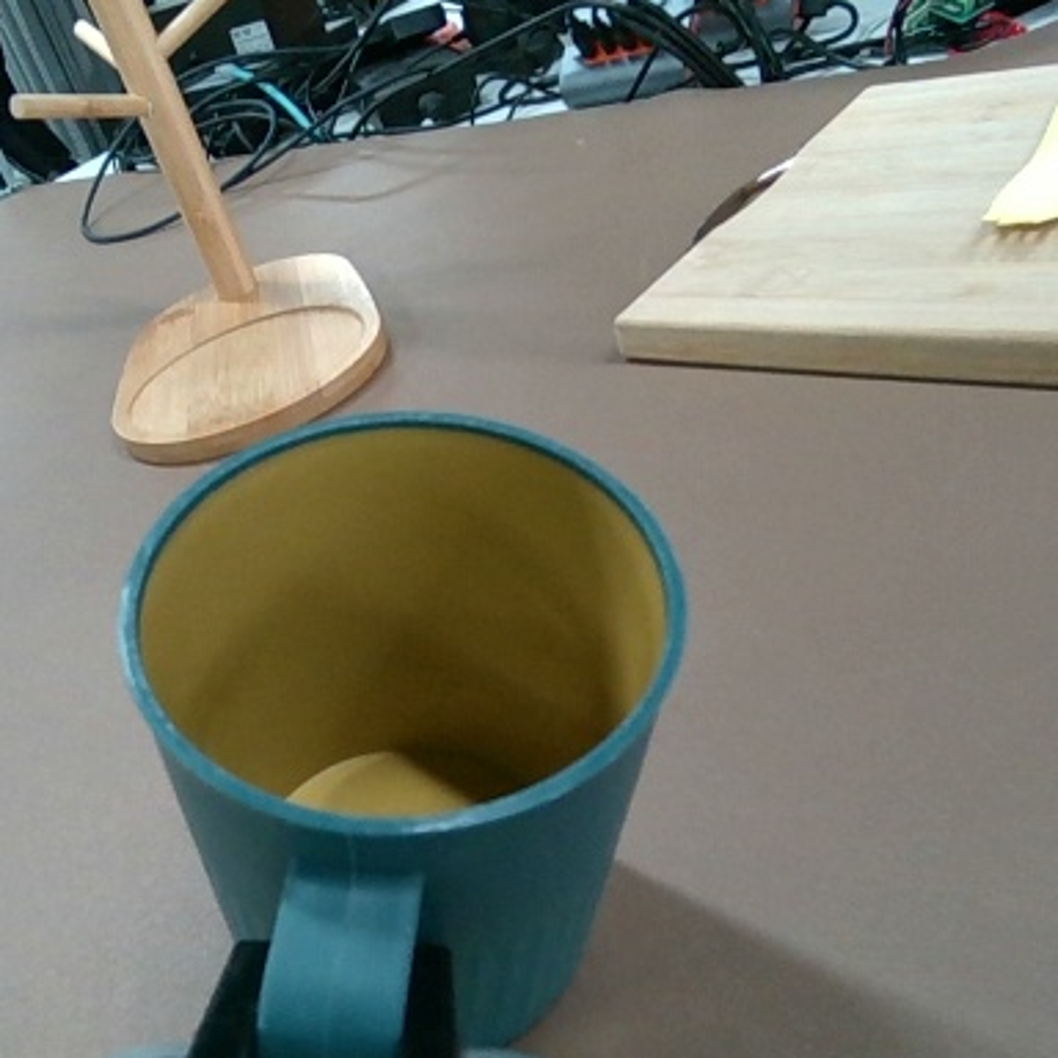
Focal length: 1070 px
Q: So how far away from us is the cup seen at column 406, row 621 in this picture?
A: Somewhere near 0.206 m.
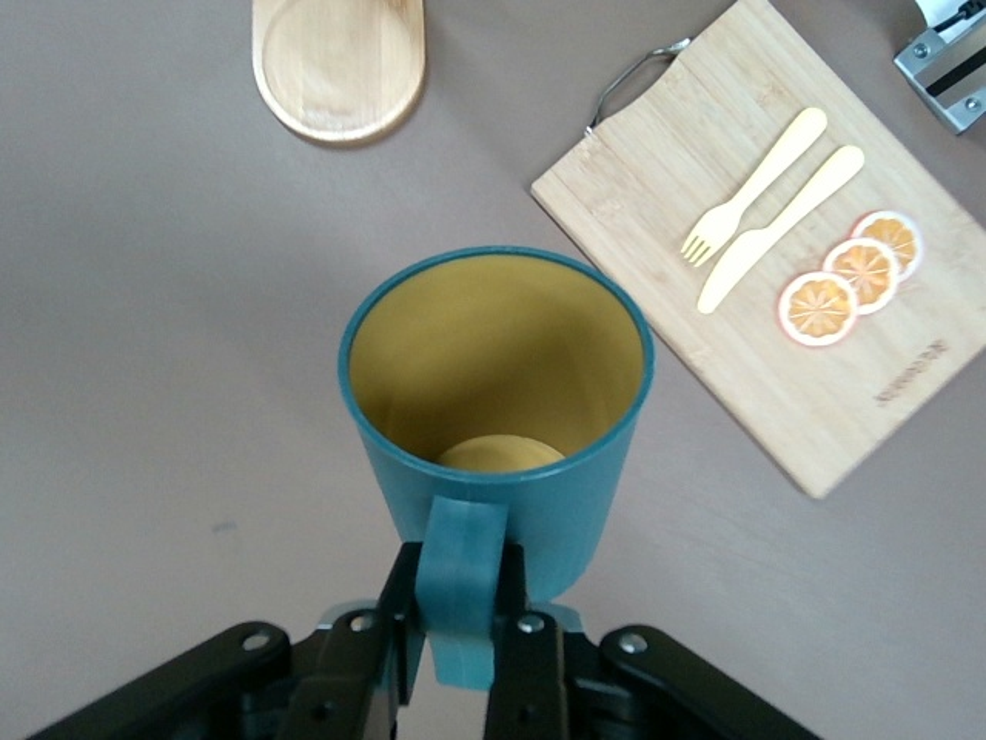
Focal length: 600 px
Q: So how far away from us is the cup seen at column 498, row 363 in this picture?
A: Somewhere near 0.209 m.
